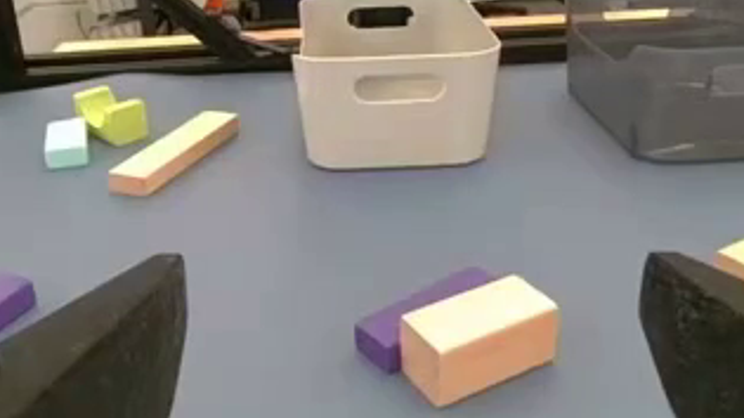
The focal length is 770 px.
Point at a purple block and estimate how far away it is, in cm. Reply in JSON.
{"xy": [379, 324], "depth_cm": 33.4}
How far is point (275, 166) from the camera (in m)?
0.532
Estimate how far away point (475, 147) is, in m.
0.508
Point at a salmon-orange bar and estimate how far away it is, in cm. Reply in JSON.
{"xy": [473, 338], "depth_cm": 30.5}
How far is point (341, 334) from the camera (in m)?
0.357
